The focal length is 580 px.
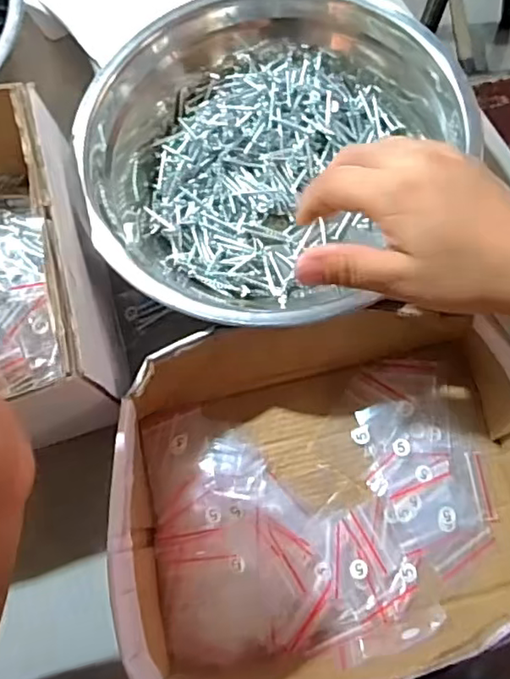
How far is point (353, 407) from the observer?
366 millimetres

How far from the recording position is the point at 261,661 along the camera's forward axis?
322 mm

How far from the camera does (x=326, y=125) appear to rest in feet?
1.323

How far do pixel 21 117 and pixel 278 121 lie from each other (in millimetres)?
168

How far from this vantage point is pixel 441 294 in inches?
10.51

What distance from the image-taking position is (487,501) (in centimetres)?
33.7

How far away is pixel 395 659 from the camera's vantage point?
0.909ft

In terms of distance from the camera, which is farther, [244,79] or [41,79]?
[41,79]

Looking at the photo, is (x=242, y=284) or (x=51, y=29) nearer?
(x=242, y=284)

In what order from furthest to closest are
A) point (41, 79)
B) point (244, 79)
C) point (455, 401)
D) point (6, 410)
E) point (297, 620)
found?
1. point (41, 79)
2. point (244, 79)
3. point (455, 401)
4. point (297, 620)
5. point (6, 410)

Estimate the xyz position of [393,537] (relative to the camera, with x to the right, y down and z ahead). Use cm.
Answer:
(8.1, 11.5, 33.6)

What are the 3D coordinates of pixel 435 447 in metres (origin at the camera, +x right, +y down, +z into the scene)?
(0.111, 0.066, 0.349)

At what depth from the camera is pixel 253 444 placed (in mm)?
366

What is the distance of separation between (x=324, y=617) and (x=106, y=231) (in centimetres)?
25.4

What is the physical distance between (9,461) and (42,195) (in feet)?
0.564

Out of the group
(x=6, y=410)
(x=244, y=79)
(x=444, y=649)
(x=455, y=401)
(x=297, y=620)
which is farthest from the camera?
(x=244, y=79)

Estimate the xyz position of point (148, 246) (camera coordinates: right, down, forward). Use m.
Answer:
(-0.073, -0.065, 0.406)

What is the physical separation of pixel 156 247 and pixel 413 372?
0.193 meters

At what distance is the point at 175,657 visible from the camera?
12.69 inches

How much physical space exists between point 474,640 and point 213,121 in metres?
0.357

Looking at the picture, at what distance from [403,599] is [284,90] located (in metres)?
0.341

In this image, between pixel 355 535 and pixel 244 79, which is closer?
pixel 355 535

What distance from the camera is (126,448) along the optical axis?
0.314 meters
